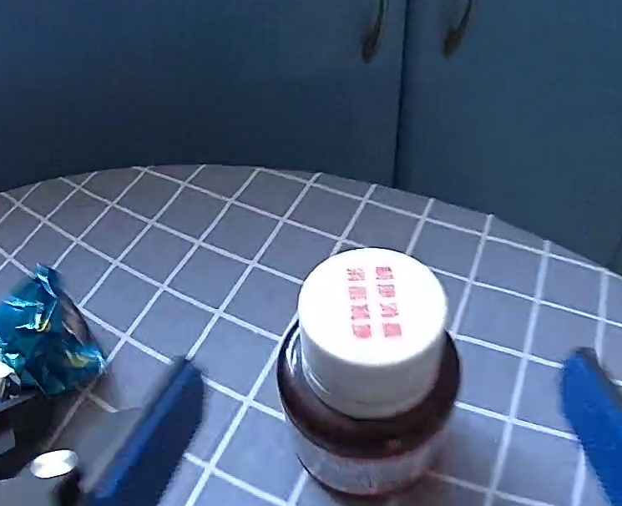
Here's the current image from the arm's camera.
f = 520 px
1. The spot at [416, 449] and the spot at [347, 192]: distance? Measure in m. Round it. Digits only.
0.14
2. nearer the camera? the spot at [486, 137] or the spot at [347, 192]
spot at [347, 192]
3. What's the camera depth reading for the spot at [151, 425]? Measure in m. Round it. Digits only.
0.09
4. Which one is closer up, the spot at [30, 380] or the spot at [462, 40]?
spot at [30, 380]
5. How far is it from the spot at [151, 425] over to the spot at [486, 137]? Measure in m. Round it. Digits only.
0.40
